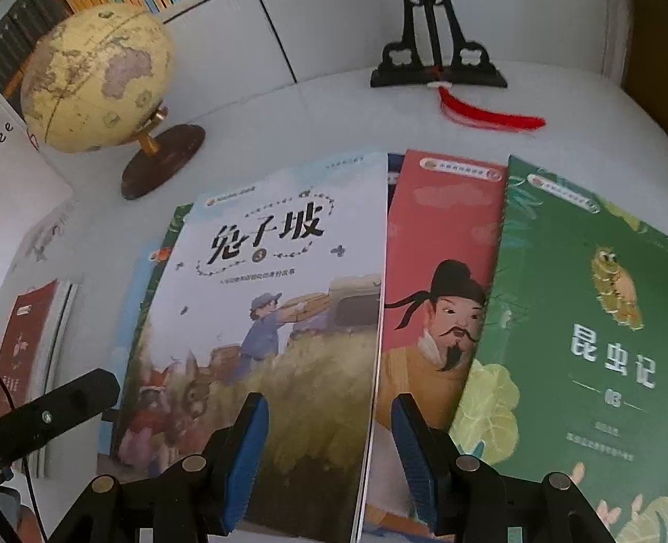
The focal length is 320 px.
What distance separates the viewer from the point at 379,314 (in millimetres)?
138

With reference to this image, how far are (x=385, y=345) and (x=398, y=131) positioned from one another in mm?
206

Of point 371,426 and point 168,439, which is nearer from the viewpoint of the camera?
point 371,426

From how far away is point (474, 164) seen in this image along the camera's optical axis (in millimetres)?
197

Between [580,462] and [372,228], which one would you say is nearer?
[580,462]

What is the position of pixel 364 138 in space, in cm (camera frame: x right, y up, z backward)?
(2.7, 11.9, -26.8)

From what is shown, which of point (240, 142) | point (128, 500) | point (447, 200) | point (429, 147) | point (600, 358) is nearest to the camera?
point (128, 500)

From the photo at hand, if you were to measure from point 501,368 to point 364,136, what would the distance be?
8.90 inches

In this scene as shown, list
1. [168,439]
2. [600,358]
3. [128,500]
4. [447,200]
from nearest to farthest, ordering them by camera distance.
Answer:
[128,500], [600,358], [168,439], [447,200]

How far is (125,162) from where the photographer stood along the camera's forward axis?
0.43 m

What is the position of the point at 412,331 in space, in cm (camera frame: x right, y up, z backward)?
(3.7, -2.7, -14.4)

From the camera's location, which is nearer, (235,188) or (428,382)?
(428,382)

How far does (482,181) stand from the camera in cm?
18.8

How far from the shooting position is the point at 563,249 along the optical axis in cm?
14.7

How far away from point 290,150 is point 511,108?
0.737 feet

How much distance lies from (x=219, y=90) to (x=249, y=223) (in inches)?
12.36

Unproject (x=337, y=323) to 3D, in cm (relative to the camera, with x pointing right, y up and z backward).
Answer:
(0.2, -2.3, -14.2)

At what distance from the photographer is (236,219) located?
21.9cm

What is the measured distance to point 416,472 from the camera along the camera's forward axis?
77mm

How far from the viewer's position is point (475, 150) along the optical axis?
0.23 m

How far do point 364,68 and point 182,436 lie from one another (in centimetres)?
44.5

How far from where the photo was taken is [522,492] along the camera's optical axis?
0.188 feet

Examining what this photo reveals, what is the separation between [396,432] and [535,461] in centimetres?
6.7
